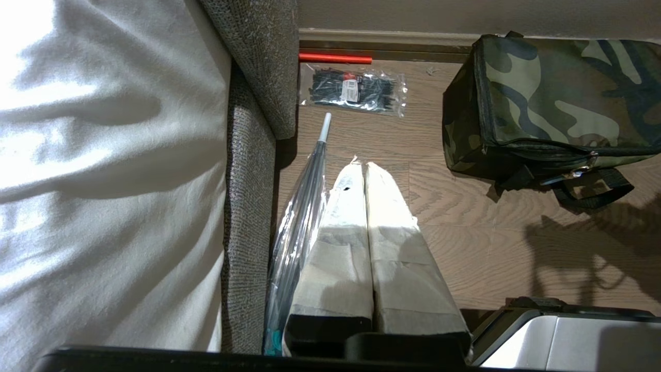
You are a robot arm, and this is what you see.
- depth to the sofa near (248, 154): 398 millimetres
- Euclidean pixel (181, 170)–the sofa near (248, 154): 155 millimetres
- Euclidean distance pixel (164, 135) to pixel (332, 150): 512 millimetres
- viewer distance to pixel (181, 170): 247 millimetres
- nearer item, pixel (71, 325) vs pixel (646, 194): Pixel (71, 325)
